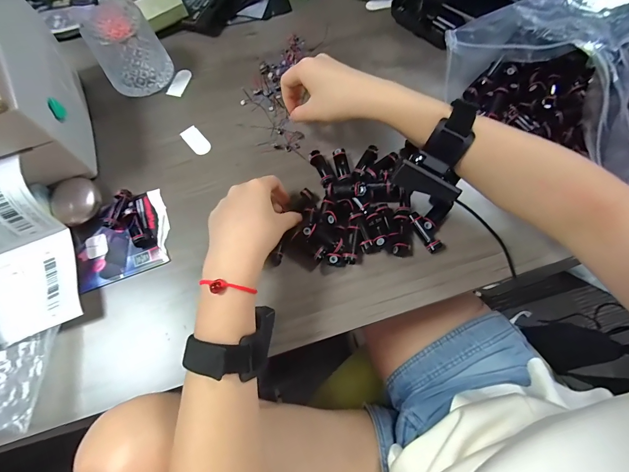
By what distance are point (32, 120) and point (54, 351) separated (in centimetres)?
23.1

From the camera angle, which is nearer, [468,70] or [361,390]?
[468,70]

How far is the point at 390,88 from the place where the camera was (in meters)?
0.311

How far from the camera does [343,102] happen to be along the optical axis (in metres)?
0.327

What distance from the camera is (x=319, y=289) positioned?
13.48 inches

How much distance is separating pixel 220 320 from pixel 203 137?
282 millimetres

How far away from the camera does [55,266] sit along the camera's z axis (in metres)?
0.355

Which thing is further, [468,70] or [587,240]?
[468,70]

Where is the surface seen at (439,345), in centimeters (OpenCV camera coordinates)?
(18.1, 15.9, 46.4)

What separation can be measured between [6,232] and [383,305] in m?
0.407

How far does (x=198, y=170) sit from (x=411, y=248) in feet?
0.937

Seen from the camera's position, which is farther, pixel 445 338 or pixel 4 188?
pixel 445 338

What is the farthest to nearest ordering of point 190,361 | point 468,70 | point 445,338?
point 445,338
point 468,70
point 190,361

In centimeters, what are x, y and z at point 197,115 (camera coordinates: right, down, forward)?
(-16.3, -16.8, 44.7)

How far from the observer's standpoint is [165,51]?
461mm

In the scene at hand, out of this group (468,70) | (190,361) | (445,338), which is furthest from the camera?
(445,338)

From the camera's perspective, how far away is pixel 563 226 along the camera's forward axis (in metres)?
0.282

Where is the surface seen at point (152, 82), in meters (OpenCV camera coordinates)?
(-0.228, -0.215, 0.449)

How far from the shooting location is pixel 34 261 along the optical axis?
35.4 cm

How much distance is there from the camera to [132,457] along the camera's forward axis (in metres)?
0.265

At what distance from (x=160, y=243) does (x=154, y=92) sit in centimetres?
23.6

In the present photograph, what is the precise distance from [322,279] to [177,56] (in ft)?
1.337

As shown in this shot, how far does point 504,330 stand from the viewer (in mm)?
481
